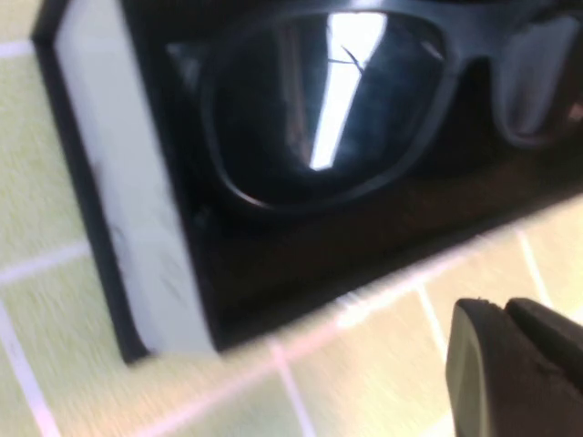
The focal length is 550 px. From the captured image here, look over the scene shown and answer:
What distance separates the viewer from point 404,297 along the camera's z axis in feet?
0.668

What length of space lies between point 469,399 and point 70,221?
4.98 inches

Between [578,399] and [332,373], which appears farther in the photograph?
[332,373]

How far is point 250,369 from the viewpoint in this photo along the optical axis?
0.176 metres

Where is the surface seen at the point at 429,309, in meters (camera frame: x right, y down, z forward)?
(0.053, 0.032, 0.208)

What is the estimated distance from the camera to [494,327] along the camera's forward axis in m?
0.095

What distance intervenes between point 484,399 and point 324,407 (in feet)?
0.400

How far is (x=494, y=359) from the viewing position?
0.083 m

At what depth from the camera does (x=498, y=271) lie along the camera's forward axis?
0.226 metres

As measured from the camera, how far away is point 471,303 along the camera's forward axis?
0.359ft

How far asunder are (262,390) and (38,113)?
10.8 centimetres

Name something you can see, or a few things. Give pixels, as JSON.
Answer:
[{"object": "case", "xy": [117, 181]}, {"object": "black glasses", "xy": [318, 108]}]

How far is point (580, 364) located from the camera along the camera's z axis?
0.082 meters

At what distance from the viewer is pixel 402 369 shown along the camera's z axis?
20.0 centimetres

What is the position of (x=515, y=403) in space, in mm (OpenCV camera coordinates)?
(28, 22, 69)

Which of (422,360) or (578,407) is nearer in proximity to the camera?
(578,407)

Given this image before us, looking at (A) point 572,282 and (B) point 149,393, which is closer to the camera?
(B) point 149,393
